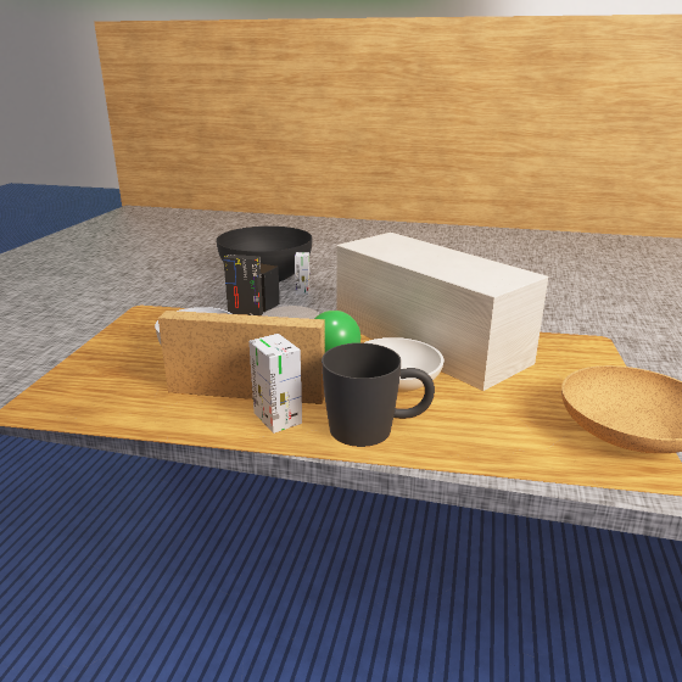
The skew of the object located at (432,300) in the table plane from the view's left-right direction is 49 deg.
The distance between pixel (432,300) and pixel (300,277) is 309 mm.
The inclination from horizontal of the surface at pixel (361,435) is 83 deg.
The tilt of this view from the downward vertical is 65 deg.
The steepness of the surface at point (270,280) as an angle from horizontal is 90 deg.
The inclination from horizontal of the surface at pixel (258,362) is 90 deg.
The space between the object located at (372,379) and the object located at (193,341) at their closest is 24 mm.
